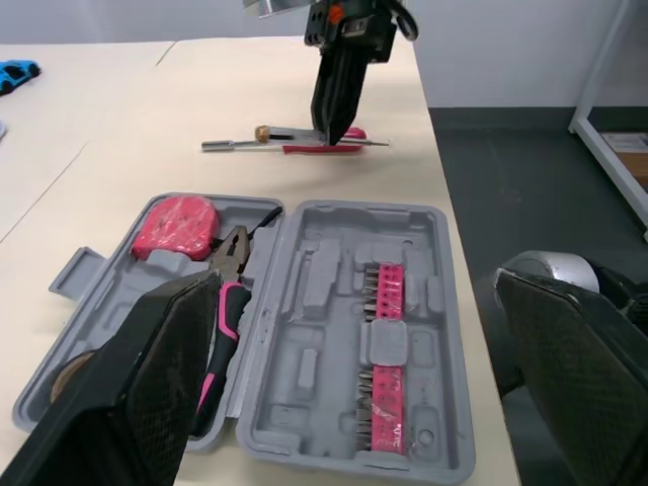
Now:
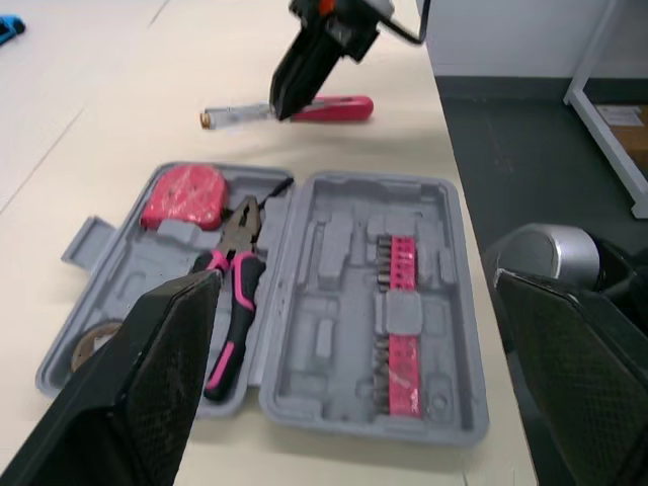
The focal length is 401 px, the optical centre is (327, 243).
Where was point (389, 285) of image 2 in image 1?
[375, 314]
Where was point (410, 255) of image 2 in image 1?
[397, 284]
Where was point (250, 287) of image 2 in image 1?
[234, 316]
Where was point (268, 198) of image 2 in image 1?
[258, 228]
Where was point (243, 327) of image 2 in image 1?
[225, 357]
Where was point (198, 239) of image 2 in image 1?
[186, 268]
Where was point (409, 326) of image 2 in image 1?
[394, 356]
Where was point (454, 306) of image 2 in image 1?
[442, 335]
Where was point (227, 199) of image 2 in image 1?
[217, 229]
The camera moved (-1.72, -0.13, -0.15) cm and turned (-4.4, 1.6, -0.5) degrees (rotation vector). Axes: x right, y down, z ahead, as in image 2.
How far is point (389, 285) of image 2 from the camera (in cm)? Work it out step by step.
Same point in image 1: (375, 314)
Lens distortion: small
Without the rotation = (375, 314) rotated by (4.4, -1.6, 0.5) degrees = (363, 283)
Disparity in x = 363 - 389 = -26 px
Pixels from centre = 363 - 327 = 36 px
Depth = (focal length * move right - pixels from centre * move ahead) / disparity = (401 * (-1.72) - 36 * (-0.15)) / (-26) = (-689.72 - (-5.4)) / (-26) = -684.32 / (-26) = 26.3 cm
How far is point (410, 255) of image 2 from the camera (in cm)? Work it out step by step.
Same point in image 1: (397, 284)
Lens distortion: small
Without the rotation = (397, 284) rotated by (4.4, -1.6, 0.5) degrees = (385, 254)
Disparity in x = 385 - 410 = -25 px
Pixels from centre = 385 - 327 = 58 px
Depth = (focal length * move right - pixels from centre * move ahead) / disparity = (401 * (-1.72) - 58 * (-0.15)) / (-25) = (-689.72 - (-8.7)) / (-25) = -681.02 / (-25) = 27.2 cm
